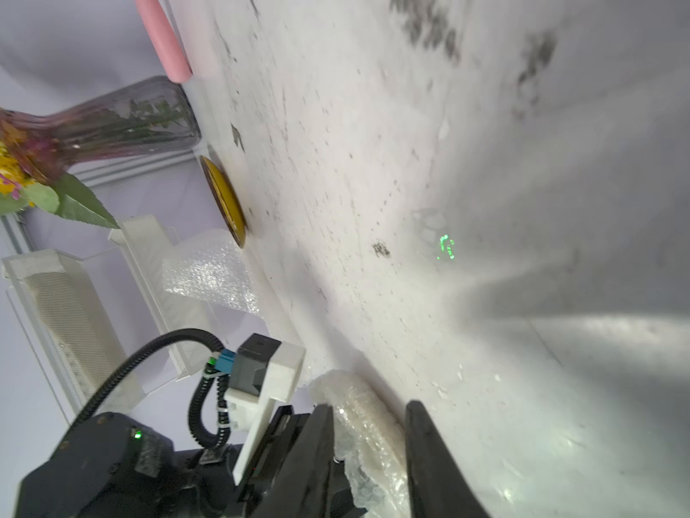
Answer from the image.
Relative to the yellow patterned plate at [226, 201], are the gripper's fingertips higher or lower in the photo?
lower
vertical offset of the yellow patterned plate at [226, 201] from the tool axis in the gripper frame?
down: 0.039 metres
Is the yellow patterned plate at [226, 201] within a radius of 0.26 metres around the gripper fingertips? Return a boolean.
false
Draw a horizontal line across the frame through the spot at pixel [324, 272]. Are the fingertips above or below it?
below
